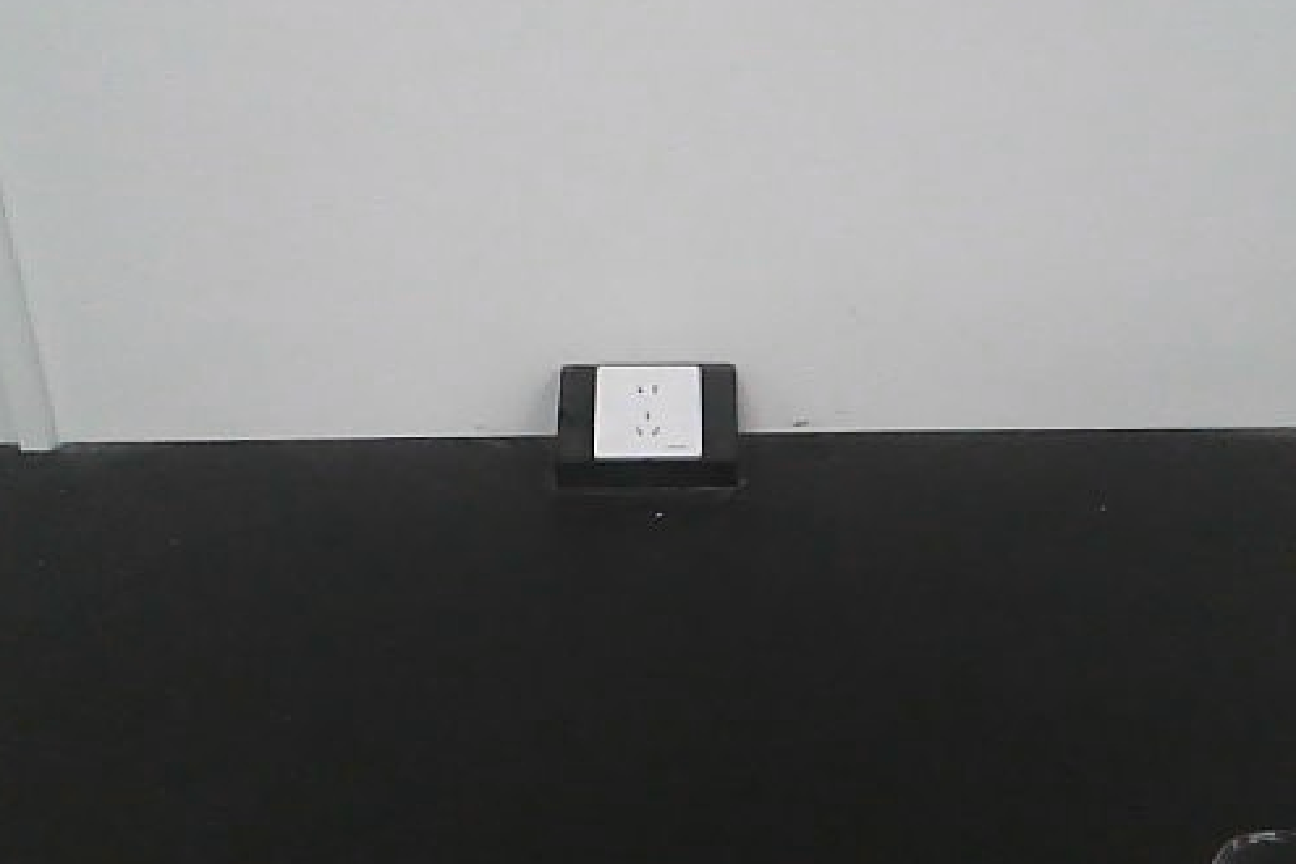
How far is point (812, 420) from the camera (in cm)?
110.9
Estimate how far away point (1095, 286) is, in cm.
106.5
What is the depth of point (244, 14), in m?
0.960
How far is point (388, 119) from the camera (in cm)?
98.6
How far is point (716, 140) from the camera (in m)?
1.005
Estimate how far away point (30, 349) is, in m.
1.051
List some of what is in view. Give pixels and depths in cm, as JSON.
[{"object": "black socket housing box", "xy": [655, 425], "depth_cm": 103.6}]
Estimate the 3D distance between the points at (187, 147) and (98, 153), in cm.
6.6
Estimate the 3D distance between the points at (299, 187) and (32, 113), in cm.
20.2
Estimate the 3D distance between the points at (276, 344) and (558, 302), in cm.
23.7
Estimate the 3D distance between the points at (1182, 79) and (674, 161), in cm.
40.2
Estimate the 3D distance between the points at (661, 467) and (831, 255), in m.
0.221
